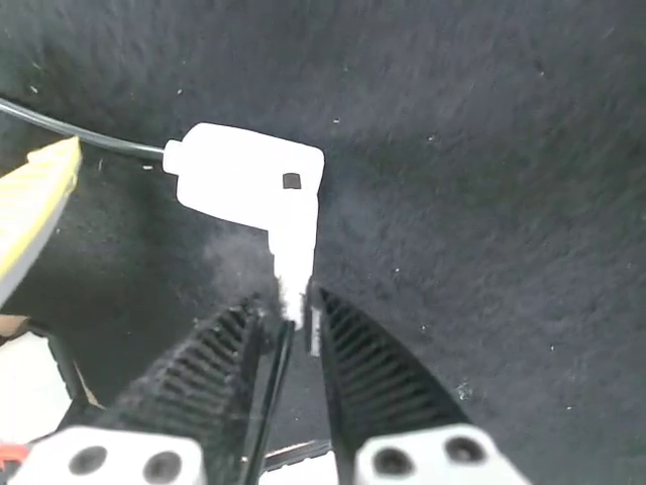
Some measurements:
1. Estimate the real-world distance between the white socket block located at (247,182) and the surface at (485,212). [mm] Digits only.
94
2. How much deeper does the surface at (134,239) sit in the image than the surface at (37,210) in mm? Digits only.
71
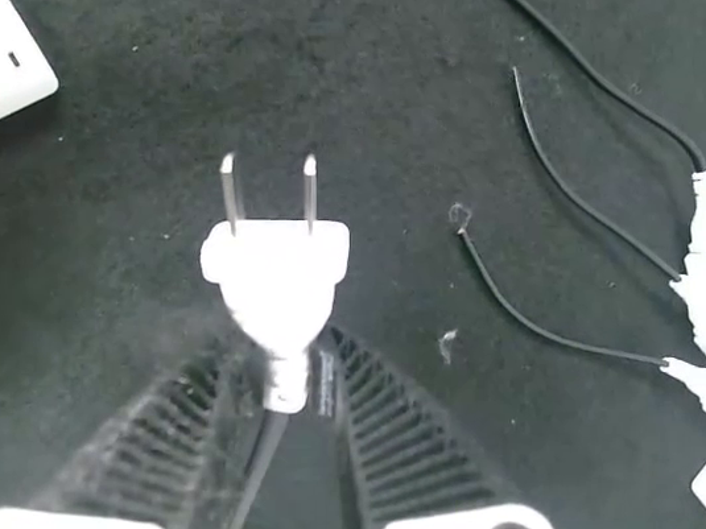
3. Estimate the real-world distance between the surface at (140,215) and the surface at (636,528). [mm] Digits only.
265
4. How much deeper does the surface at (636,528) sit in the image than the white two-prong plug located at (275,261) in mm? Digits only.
182
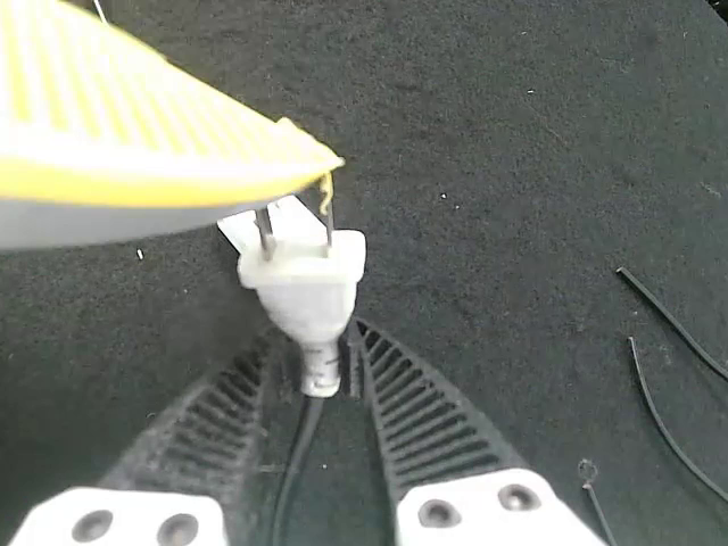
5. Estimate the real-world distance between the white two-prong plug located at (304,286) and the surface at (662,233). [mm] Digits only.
254
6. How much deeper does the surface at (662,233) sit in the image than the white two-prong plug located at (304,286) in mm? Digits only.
178
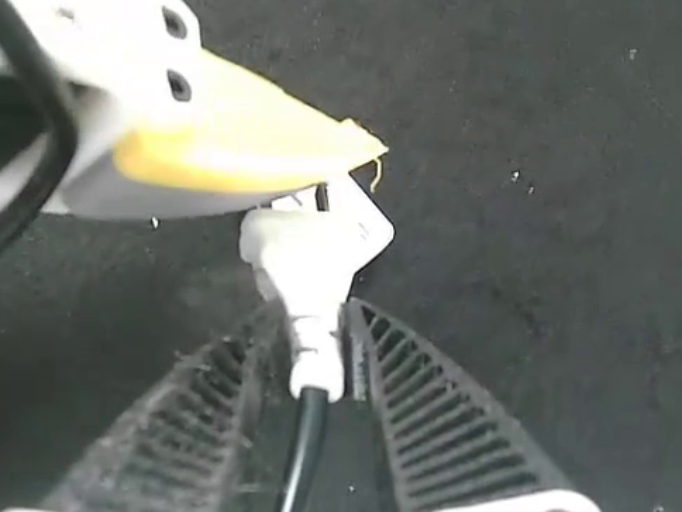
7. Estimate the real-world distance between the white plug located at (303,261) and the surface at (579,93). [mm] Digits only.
193
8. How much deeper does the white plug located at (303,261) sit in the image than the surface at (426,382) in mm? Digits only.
28
